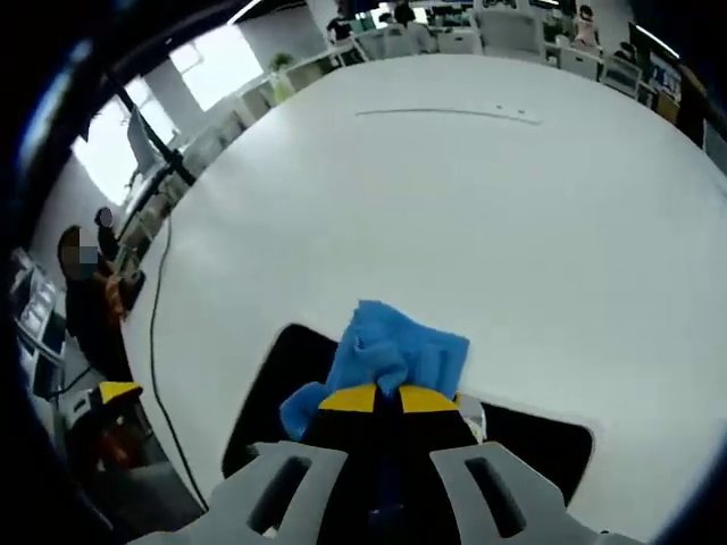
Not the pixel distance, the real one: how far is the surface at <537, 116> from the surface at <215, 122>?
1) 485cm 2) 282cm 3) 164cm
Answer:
1
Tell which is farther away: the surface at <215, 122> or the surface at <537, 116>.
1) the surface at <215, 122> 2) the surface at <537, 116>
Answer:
1
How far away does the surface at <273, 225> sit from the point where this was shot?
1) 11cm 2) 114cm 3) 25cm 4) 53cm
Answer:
3
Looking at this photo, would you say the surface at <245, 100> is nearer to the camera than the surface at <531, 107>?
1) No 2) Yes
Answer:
1
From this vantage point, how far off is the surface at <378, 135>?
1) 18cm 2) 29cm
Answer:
2
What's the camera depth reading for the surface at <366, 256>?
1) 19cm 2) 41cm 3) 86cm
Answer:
1
